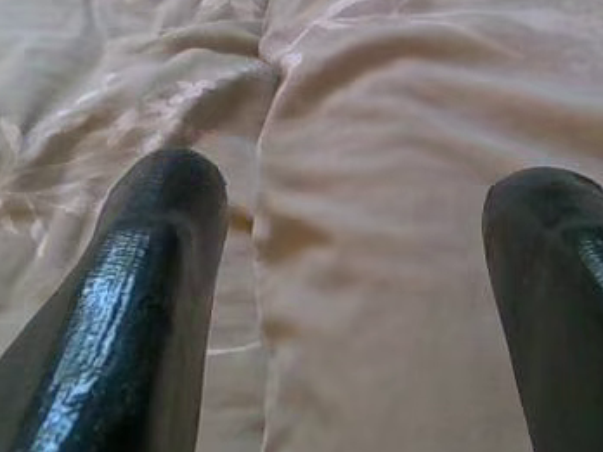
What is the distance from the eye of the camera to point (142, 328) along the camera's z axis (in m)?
0.06

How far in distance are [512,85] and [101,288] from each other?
0.26 m

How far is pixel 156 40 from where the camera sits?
46.3 cm

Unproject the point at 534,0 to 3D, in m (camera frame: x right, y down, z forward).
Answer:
(0.115, -0.111, 0.332)

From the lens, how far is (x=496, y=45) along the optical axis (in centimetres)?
31.3

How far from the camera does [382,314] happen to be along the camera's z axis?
0.25 m

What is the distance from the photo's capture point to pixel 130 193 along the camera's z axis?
0.286ft

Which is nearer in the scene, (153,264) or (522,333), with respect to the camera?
(153,264)

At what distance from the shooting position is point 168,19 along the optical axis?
48.1cm

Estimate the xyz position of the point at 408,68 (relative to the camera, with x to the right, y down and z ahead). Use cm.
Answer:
(4.8, -7.2, 31.0)

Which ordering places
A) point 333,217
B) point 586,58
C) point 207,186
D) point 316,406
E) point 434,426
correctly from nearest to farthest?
point 207,186 → point 434,426 → point 316,406 → point 333,217 → point 586,58

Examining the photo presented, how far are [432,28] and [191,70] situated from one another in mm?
180

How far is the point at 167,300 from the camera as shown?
0.222 ft

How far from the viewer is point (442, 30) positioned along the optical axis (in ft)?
1.05

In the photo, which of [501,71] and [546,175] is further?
[501,71]

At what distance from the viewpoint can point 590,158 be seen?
27.2 cm

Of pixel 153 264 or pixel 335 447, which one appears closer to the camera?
pixel 153 264

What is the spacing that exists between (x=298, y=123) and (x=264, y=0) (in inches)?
8.58

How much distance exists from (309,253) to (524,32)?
0.15 metres

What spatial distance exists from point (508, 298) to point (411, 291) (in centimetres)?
14.8

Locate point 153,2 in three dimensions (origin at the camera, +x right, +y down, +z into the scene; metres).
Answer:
(-0.108, -0.163, 0.493)

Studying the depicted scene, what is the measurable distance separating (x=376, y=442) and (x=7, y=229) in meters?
0.25

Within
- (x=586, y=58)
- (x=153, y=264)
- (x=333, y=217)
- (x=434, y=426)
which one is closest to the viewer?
(x=153, y=264)
